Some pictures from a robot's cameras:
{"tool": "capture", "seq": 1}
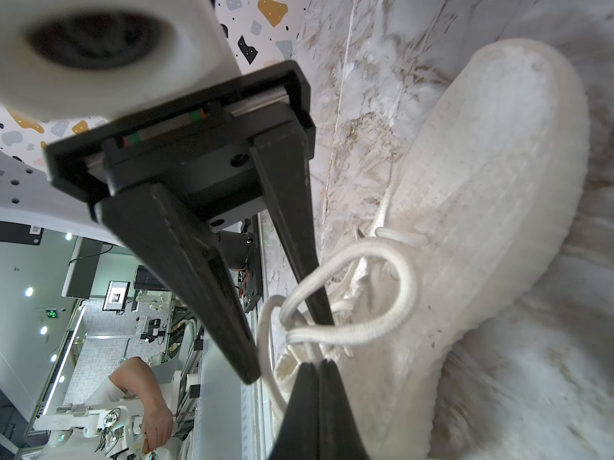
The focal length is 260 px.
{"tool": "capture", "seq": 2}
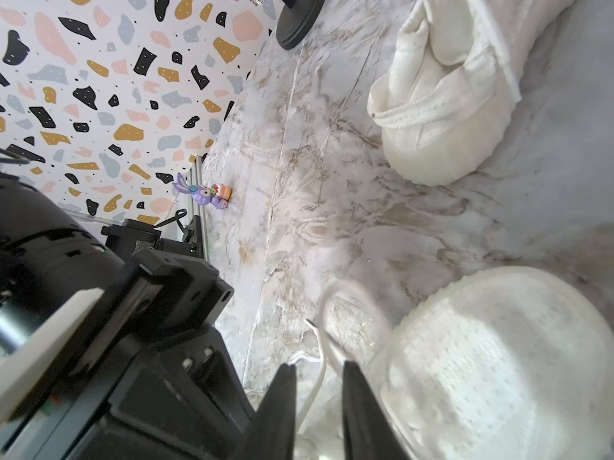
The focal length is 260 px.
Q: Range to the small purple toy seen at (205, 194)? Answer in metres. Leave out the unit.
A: 0.451
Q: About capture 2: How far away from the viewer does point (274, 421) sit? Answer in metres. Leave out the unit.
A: 0.067
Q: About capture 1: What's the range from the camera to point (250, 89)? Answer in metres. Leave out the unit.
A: 0.104
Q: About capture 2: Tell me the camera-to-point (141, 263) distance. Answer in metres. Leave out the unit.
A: 0.108
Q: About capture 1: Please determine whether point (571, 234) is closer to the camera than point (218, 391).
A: Yes.
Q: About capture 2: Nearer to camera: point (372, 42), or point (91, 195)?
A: point (372, 42)
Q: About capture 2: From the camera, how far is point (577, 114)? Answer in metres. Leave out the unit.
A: 0.134
